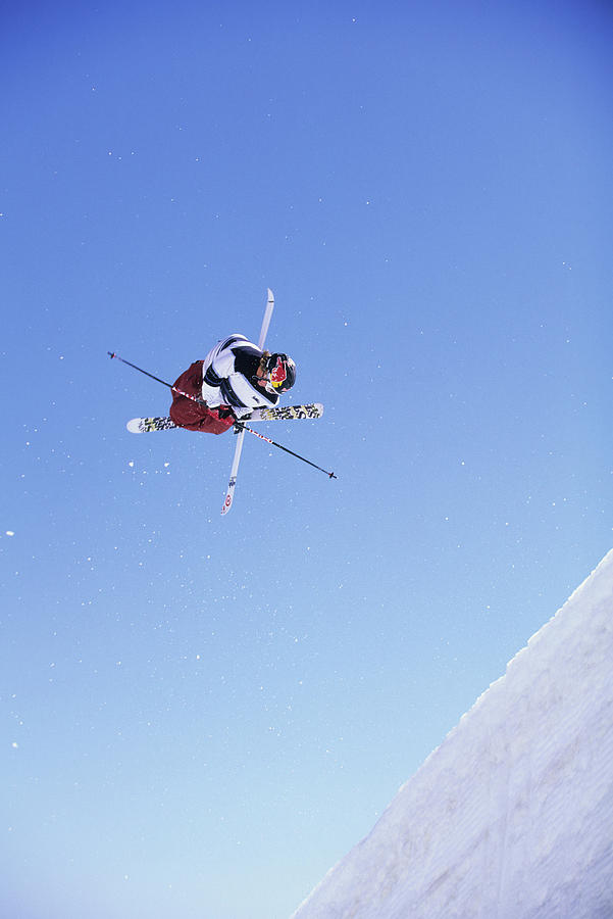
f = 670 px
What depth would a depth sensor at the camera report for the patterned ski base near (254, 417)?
4.89 meters
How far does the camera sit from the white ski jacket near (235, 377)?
4.41 meters
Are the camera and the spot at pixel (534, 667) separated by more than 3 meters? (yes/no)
no
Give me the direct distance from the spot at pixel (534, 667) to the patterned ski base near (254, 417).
3.64 meters
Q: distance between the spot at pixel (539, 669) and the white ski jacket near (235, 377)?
3.28 meters
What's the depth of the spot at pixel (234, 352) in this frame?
4.40 meters
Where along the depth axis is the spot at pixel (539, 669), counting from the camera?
1.44 meters
